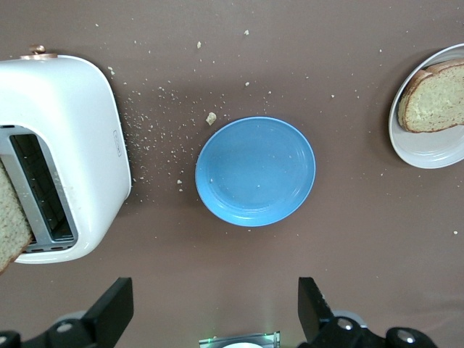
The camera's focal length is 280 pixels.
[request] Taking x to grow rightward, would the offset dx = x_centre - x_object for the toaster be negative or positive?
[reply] positive
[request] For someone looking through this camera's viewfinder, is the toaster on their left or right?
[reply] left
